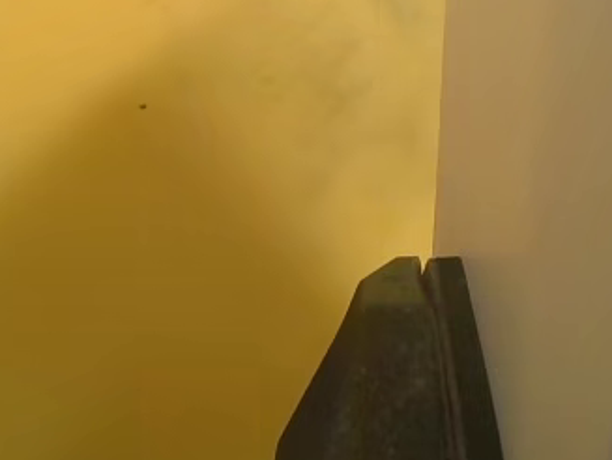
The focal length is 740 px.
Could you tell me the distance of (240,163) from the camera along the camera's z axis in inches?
5.33

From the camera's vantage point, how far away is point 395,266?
0.09 m

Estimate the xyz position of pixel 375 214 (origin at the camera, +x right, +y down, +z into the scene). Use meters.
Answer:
(0.014, -0.004, 0.152)

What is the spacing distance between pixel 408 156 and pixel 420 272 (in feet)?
0.28

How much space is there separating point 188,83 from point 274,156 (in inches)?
0.81

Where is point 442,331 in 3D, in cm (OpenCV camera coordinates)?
(1.3, 0.9, 6.9)

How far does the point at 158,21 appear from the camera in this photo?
136mm

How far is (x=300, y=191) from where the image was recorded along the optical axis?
14.2 centimetres

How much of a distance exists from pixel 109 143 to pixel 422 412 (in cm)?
7.7

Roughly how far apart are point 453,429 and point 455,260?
0.073 feet

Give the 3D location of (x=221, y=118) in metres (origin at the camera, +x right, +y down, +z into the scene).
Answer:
(-0.015, -0.021, 0.137)

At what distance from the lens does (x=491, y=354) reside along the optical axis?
0.210ft

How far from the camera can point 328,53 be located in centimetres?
16.4

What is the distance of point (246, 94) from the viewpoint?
14.3 cm

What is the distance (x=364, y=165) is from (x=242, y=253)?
4.1 centimetres

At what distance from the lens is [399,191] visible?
0.524ft

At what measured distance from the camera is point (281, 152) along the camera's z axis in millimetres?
143
